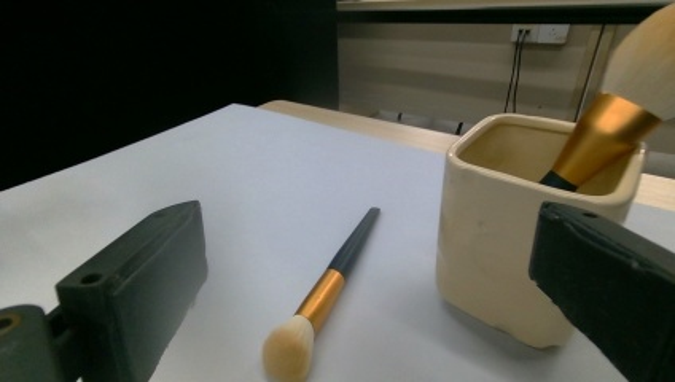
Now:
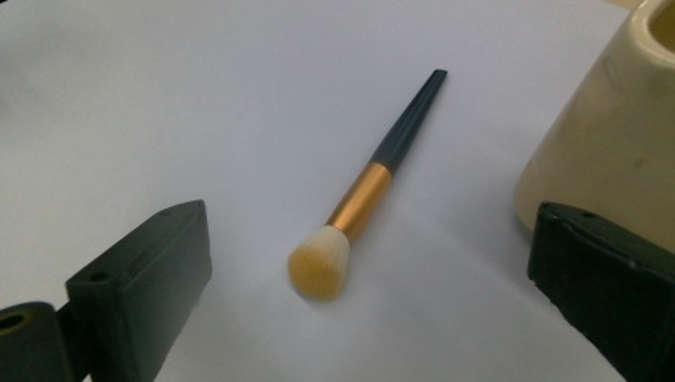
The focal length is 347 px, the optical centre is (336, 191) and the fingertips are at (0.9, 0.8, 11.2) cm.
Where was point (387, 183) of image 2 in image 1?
[341, 284]
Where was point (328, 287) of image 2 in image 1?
[297, 365]
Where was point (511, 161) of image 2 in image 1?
[430, 261]
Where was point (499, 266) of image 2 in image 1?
[437, 340]
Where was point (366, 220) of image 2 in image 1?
[326, 312]
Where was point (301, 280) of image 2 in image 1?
[274, 359]
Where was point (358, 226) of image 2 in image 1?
[321, 317]
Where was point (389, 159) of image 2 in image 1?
[342, 266]
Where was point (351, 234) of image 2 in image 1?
[314, 323]
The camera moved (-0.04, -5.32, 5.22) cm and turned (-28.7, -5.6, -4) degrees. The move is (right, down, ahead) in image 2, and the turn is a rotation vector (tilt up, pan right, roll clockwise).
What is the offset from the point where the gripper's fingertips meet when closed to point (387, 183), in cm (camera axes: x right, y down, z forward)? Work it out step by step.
In image 1: (341, 284)
Lens distortion: small
With the camera's turn undone = (341, 284) rotated by (28.7, 5.6, 4) degrees = (375, 108)
Shift in y = 108 - 183 = -75 px
Pixels from centre = 108 - 191 = -83 px
Depth = (focal length * move down - pixels from centre * move ahead) / shift = (347 * (-5.32) - (-83) * 5.22) / (-75) = (-1846.04 - (-433.26)) / (-75) = -1412.78 / (-75) = 18.8 cm
Right of the camera = (x - centre x) * depth / focal length = (387 - 336) * 18.8 / 347 = 2.8 cm
Down from the camera = (y - centre y) * depth / focal length = (183 - 191) * 18.8 / 347 = -0.4 cm
Offset = (right, down, depth) - fingertips = (2.8, -0.4, 18.8) - (0.9, 0.8, 11.2) = (1.9, -1.2, 7.6) cm
Is that point where the fingertips would close? no
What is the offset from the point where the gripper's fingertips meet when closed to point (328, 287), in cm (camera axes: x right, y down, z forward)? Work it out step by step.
In image 1: (297, 365)
Lens distortion: small
With the camera's turn undone = (297, 365) rotated by (28.7, 5.6, 4) degrees = (329, 176)
Shift in y = 176 - 287 = -111 px
Pixels from centre = 176 - 191 = -15 px
Depth = (focal length * move down - pixels from centre * move ahead) / shift = (347 * (-5.32) - (-15) * 5.22) / (-111) = (-1846.04 - (-78.3)) / (-111) = -1767.74 / (-111) = 15.9 cm
Right of the camera = (x - centre x) * depth / focal length = (328 - 336) * 15.9 / 347 = -0.4 cm
Down from the camera = (y - centre y) * depth / focal length = (287 - 191) * 15.9 / 347 = 4.4 cm
Offset = (right, down, depth) - fingertips = (-0.4, 4.4, 15.9) - (0.9, 0.8, 11.2) = (-1.3, 3.6, 4.7) cm
Is that point where the fingertips would close? no
